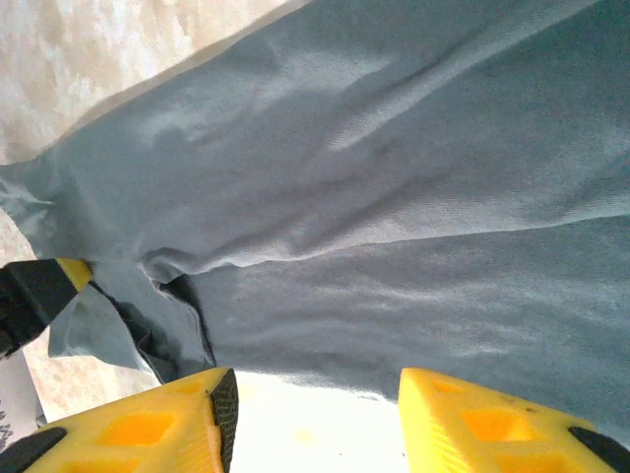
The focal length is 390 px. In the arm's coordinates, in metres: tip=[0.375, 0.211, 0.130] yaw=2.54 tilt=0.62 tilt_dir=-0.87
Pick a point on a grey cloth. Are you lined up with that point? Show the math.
Grey cloth: pixel (384, 187)
Going straight down, the gripper lands at: (453, 254)
Error right in the image ≈ -0.037 m
Error up in the image ≈ 0.029 m
Image right, in the arm's axes = (cos(yaw), sin(yaw)) = (cos(2.54), sin(2.54)) = (-0.824, 0.566)
Image up, in the arm's axes = (-sin(yaw), cos(yaw)) = (-0.566, -0.824)
Move = error right × image right + error up × image up = -0.037 × (-0.824, 0.566) + 0.029 × (-0.566, -0.824) = (0.014, -0.045) m
New position = tip + move = (0.375, 0.211) + (0.014, -0.045) = (0.389, 0.166) m
Distance to move = √(0.014² + (-0.045)²) = 0.047 m
Lined up (within 0.02 m)? 0.047 ≥ 0.02, so no
